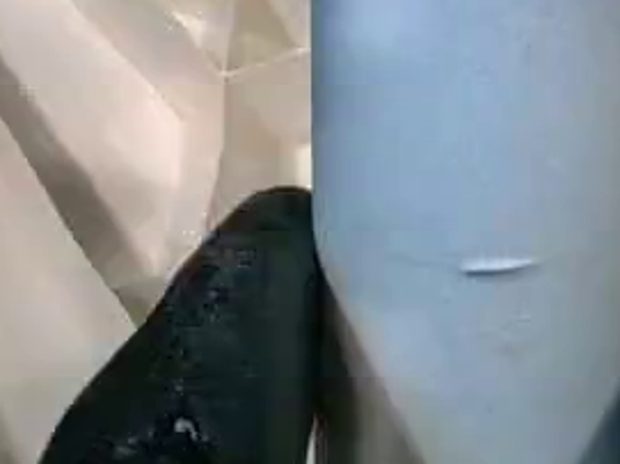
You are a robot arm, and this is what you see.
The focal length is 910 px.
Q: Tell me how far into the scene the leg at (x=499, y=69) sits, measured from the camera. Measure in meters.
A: 0.077 m
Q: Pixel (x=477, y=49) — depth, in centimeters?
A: 7.7 cm
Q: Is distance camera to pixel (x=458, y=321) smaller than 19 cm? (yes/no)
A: yes
